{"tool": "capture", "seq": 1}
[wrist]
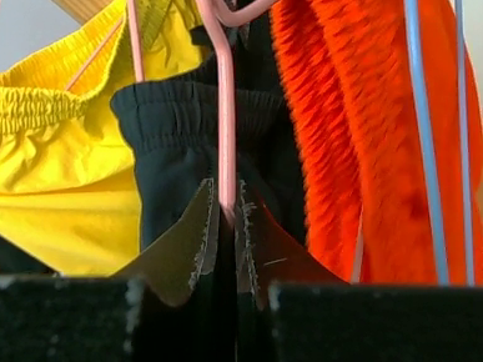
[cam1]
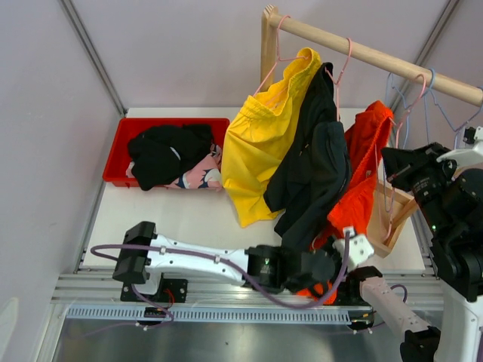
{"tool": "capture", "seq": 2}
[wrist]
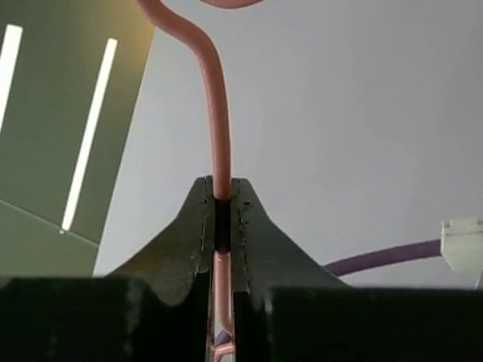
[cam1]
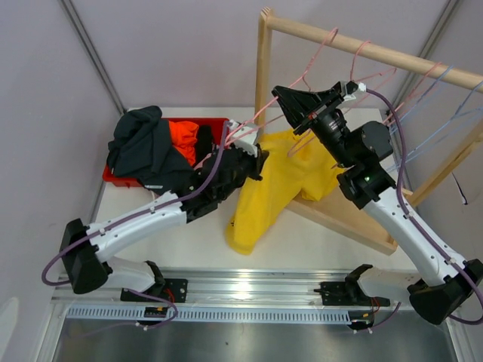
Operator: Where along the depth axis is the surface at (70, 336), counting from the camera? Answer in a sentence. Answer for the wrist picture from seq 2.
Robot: Seen from the camera, the surface at (70, 336) lies at a depth of 32 mm.
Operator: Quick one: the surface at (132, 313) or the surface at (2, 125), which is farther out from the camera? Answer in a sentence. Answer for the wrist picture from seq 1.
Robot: Depth comparison of the surface at (2, 125) and the surface at (132, 313): the farther is the surface at (2, 125).
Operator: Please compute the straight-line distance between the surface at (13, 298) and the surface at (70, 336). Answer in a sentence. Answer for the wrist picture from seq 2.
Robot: Between the surface at (13, 298) and the surface at (70, 336), the distance is 6 mm.
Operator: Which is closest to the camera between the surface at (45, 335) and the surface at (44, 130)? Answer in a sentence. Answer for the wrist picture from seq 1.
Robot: Looking at the surface at (45, 335) and the surface at (44, 130), the camera sits closer to the surface at (45, 335).
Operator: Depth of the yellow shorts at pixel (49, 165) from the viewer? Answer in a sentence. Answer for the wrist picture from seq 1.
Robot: The yellow shorts at pixel (49, 165) appear at a camera distance of 422 mm.
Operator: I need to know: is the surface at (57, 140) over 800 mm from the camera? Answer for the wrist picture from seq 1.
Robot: No
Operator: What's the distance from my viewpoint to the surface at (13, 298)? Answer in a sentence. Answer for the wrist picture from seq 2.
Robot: The camera sees the surface at (13, 298) at a depth of 34 mm.
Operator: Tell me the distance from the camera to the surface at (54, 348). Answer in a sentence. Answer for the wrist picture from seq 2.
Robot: In camera coordinates, the surface at (54, 348) has a depth of 31 mm.
